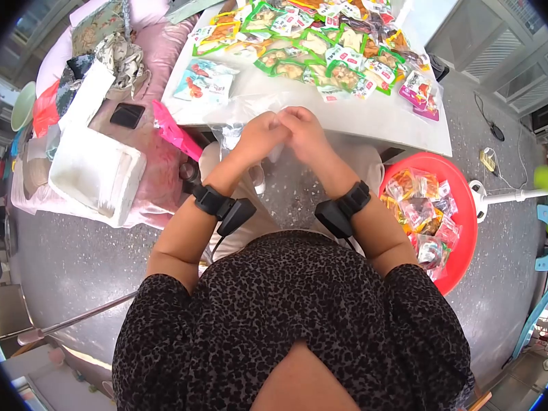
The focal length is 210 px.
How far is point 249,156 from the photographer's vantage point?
1.020 feet

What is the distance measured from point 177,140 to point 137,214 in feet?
0.81

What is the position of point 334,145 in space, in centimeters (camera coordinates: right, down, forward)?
(14.0, -13.9, 45.9)

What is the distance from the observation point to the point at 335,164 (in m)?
0.31

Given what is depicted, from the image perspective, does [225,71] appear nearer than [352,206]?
No

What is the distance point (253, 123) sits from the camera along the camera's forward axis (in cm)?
31.3

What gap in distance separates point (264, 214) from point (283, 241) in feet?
0.51

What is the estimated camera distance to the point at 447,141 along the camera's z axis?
0.41m

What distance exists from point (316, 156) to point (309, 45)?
33.9 centimetres

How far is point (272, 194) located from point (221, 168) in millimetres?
598

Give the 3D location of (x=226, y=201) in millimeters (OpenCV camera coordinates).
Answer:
(-74, -6, 318)

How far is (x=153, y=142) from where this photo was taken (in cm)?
52.5

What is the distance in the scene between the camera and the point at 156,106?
446 mm

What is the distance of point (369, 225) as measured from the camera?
0.31m

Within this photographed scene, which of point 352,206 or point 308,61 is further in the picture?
point 308,61

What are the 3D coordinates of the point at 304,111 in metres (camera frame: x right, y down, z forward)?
(0.050, -0.159, 0.326)

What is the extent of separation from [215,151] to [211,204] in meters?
0.19

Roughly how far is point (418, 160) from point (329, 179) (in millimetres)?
732

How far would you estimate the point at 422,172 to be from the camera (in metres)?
0.76

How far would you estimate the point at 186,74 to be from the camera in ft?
1.42
